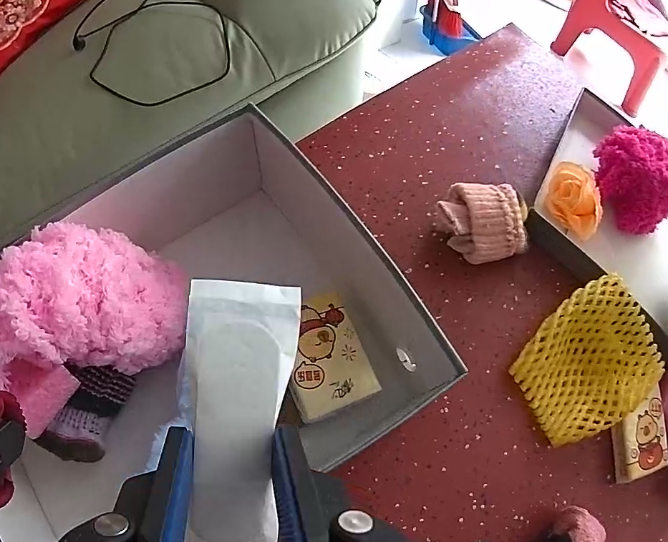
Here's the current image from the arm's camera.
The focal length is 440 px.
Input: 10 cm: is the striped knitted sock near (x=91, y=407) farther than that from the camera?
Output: yes
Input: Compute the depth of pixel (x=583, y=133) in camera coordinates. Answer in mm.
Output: 407 mm
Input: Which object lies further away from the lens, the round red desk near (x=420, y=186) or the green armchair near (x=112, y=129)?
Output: the green armchair
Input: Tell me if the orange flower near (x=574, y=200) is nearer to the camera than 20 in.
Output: yes
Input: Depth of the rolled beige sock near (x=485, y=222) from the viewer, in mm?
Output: 301 mm
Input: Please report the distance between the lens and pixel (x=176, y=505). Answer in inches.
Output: 3.0 in
